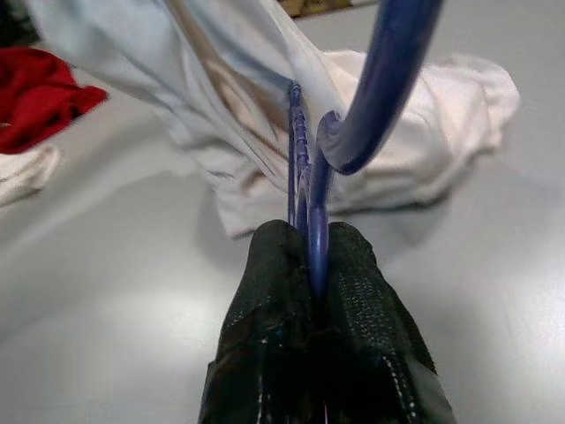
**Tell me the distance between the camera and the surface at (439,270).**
20.6 cm.

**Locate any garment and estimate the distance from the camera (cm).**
(229,96), 20.5 cm

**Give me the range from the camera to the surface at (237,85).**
20.0 cm.

